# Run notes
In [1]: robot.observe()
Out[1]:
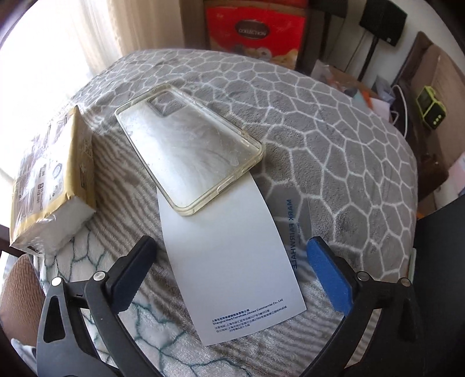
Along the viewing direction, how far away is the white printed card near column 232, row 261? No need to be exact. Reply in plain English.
10cm from the camera.
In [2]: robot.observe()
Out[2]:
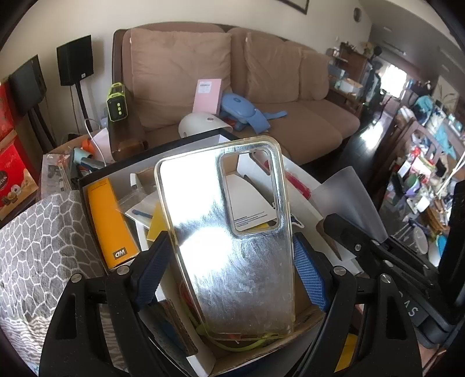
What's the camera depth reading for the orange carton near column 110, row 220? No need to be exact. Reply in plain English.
Roughly 16cm from the viewpoint.
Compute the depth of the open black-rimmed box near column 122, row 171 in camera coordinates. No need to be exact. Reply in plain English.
It's 23cm away.
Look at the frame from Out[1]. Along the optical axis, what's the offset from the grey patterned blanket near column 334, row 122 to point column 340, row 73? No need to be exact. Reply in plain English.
Point column 340, row 73 sits 30cm further back.
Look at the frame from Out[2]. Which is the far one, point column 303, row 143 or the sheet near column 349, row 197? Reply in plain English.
Point column 303, row 143, I'd say.
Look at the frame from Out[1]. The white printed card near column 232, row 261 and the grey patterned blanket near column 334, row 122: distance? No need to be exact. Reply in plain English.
They're about 17cm apart.
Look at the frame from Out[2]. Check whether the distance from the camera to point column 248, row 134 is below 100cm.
yes
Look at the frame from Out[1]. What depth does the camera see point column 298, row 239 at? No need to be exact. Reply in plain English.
Close to 11cm.
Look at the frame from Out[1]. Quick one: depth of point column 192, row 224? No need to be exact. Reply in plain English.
Its depth is about 11cm.
